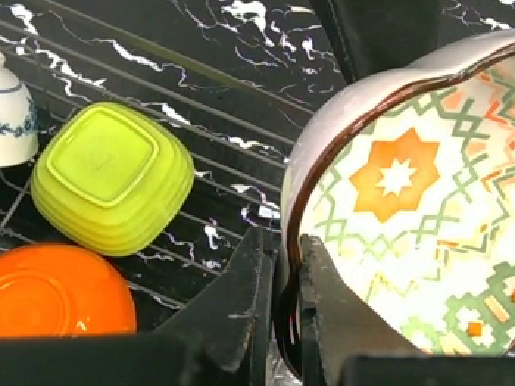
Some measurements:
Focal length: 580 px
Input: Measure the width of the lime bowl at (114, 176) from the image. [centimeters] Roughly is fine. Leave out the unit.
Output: 10
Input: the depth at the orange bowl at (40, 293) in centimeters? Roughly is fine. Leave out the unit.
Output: 34
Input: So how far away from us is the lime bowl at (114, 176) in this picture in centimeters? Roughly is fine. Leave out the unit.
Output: 37
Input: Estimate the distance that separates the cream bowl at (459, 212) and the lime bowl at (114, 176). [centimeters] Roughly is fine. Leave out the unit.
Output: 27
